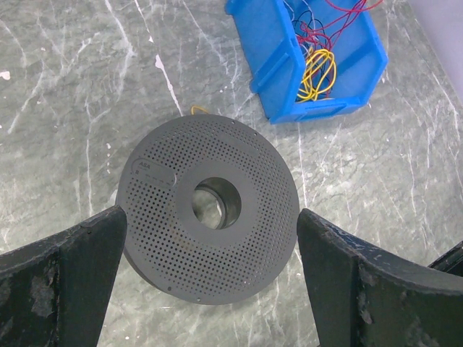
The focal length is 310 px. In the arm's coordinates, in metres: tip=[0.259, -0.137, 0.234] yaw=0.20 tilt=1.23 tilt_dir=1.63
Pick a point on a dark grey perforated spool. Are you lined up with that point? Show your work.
Dark grey perforated spool: pixel (212, 267)
Where the gripper would land if it went straight down: (155, 244)
Offset right in the picture ≈ 0.056 m
Offset up in the picture ≈ -0.019 m
Picture right, in the arm's axes = (cos(yaw), sin(yaw)) = (cos(0.20), sin(0.20)) = (0.980, 0.199)
Picture up, in the arm's axes = (-sin(yaw), cos(yaw)) = (-0.199, 0.980)
Move = offset right · picture right + offset up · picture up = 0.056 · (0.980, 0.199) + (-0.019) · (-0.199, 0.980) = (0.059, -0.007) m
Target = tip + move = (0.259, -0.137) + (0.059, -0.007) = (0.318, -0.144) m
Length of the move = √(0.059² + (-0.007)²) = 0.059 m
Lined up (within 0.02 m)? 0.059 ≥ 0.02, so no
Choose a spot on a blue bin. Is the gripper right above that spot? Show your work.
Blue bin: pixel (261, 16)
Where the gripper would land if it went straight down: (155, 244)
Offset right in the picture ≈ 0.113 m
Offset up in the picture ≈ 0.302 m
Picture right, in the arm's axes = (cos(yaw), sin(yaw)) = (cos(0.20), sin(0.20)) = (0.980, 0.199)
Picture up, in the arm's axes = (-sin(yaw), cos(yaw)) = (-0.199, 0.980)
Move = offset right · picture right + offset up · picture up = 0.113 · (0.980, 0.199) + 0.302 · (-0.199, 0.980) = (0.051, 0.318) m
Target = tip + move = (0.259, -0.137) + (0.051, 0.318) = (0.310, 0.181) m
Length of the move = √(0.051² + 0.318²) = 0.322 m
Lined up (within 0.02 m)? 0.322 ≥ 0.02, so no
